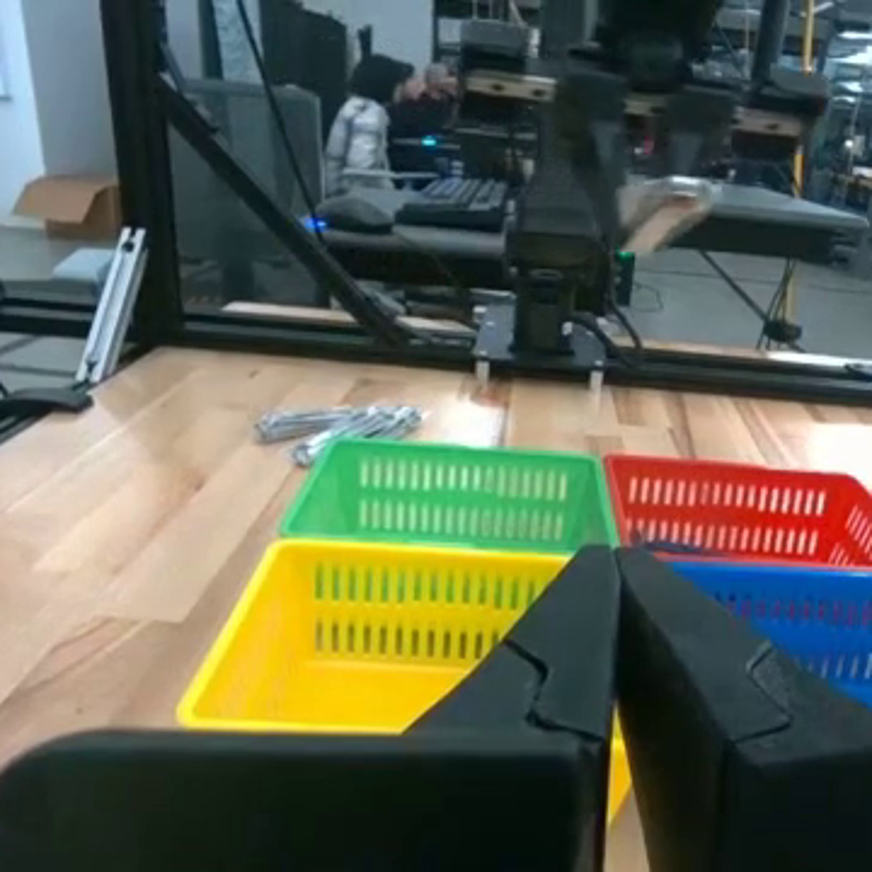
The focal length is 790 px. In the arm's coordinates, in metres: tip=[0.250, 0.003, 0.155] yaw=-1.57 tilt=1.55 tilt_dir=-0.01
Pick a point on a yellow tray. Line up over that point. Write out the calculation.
Yellow tray: pixel (366, 621)
Spot straight below the gripper: below the image
Error right in the image ≈ -0.076 m
Error up in the image ≈ 0.194 m
Image right, in the arm's axes = (cos(yaw), sin(yaw)) = (cos(-1.57), sin(-1.57)) = (0.001, -1.000)
Image up, in the arm's axes = (-sin(yaw), cos(yaw)) = (1.000, 0.001)
Move = error right · image right + error up · image up = -0.076 · (0.001, -1.000) + 0.194 · (1.000, 0.001) = (0.194, 0.076) m
New position = tip + move = (0.250, 0.003) + (0.194, 0.076) = (0.444, 0.079) m
Length of the move = √(0.194² + 0.076²) = 0.208 m
Lined up to begin with (within 0.02 m)? 0.208 ≥ 0.02, so no
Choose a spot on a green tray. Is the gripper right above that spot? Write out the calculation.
Green tray: pixel (393, 492)
Spot straight below the gripper: below the image
Error right in the image ≈ -0.086 m
Error up in the image ≈ 0.308 m
Image right, in the arm's axes = (cos(yaw), sin(yaw)) = (cos(-1.57), sin(-1.57)) = (0.001, -1.000)
Image up, in the arm's axes = (-sin(yaw), cos(yaw)) = (1.000, 0.001)
Move = error right · image right + error up · image up = -0.086 · (0.001, -1.000) + 0.308 · (1.000, 0.001) = (0.308, 0.086) m
New position = tip + move = (0.250, 0.003) + (0.308, 0.086) = (0.558, 0.089) m
Length of the move = √(0.308² + 0.086²) = 0.320 m
Lined up (within 0.02 m)? 0.320 ≥ 0.02, so no
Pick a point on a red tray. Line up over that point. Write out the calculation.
Red tray: pixel (698, 509)
Spot straight below the gripper: below the image
Error right in the image ≈ 0.090 m
Error up in the image ≈ 0.316 m
Image right, in the arm's axes = (cos(yaw), sin(yaw)) = (cos(-1.57), sin(-1.57)) = (0.001, -1.000)
Image up, in the arm's axes = (-sin(yaw), cos(yaw)) = (1.000, 0.001)
Move = error right · image right + error up · image up = 0.090 · (0.001, -1.000) + 0.316 · (1.000, 0.001) = (0.316, -0.090) m
New position = tip + move = (0.250, 0.003) + (0.316, -0.090) = (0.566, -0.087) m
Length of the move = √(0.316² + (-0.090)²) = 0.329 m
Lined up to begin with (within 0.02 m)? 0.329 ≥ 0.02, so no
